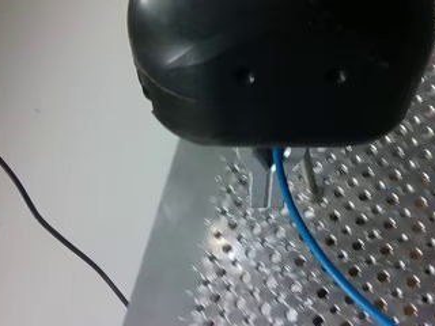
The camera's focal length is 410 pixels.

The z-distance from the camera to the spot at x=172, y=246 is 352mm.
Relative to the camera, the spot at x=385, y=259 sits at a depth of 297mm.
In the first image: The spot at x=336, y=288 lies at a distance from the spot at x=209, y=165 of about 151mm.
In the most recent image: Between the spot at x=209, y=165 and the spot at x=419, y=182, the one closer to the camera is the spot at x=419, y=182.
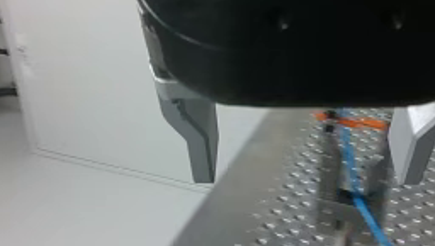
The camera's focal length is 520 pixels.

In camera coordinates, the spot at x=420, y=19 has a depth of 78mm.
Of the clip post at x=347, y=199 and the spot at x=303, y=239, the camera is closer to the clip post at x=347, y=199.
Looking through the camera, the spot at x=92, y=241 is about 1418mm away.
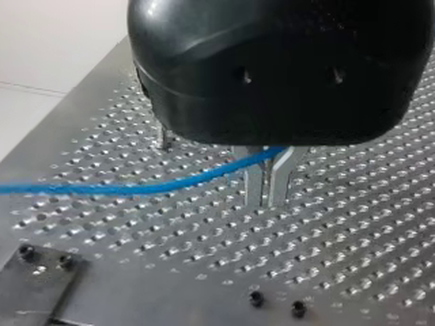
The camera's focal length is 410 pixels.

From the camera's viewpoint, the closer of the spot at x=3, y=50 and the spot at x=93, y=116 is the spot at x=93, y=116.
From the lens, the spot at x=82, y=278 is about 302mm away.
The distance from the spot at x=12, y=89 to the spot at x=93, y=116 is 1478mm.
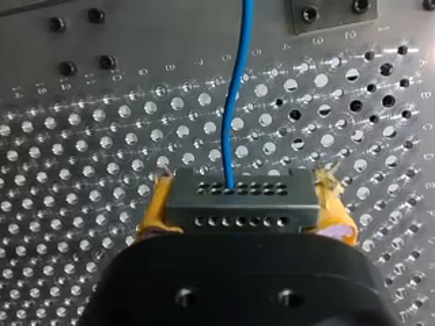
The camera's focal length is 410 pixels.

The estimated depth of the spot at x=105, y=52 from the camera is 300mm.
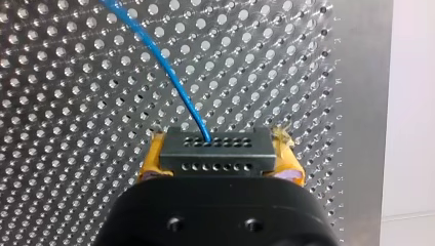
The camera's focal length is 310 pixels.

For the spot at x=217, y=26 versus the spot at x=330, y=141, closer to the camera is the spot at x=217, y=26.
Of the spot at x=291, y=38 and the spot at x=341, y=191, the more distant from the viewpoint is the spot at x=341, y=191.
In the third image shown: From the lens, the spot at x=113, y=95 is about 489mm away.
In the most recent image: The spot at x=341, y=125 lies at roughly 361mm from the camera.
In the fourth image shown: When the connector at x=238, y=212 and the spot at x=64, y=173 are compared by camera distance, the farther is the spot at x=64, y=173.
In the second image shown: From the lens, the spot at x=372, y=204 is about 237mm away.
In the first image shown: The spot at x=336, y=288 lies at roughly 299mm from the camera.
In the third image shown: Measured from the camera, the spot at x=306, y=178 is 395mm away.
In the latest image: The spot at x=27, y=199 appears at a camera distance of 384mm.
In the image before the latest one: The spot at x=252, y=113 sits 290mm from the camera.
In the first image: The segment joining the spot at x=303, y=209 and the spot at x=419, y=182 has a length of 90mm.
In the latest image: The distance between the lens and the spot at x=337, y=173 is 390mm.
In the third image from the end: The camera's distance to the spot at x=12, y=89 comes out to 1738mm.
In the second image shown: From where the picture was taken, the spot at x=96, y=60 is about 1513mm away.
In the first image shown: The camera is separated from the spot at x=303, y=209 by 330mm.
